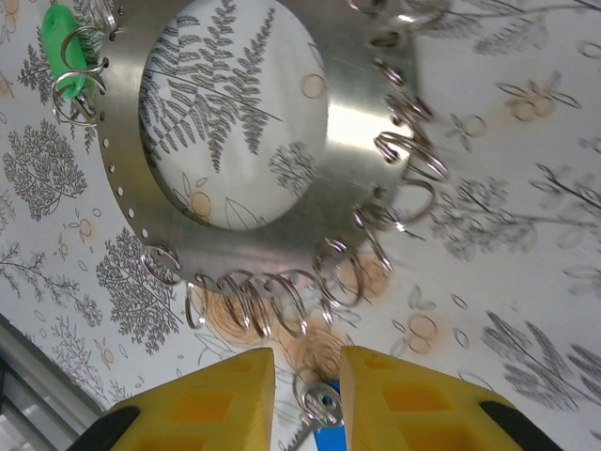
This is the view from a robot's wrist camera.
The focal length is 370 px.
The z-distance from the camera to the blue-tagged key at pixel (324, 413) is 6 inches.
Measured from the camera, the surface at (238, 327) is 6 inches away.
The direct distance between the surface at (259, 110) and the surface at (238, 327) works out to 3 inches.
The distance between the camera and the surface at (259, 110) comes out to 5 inches.
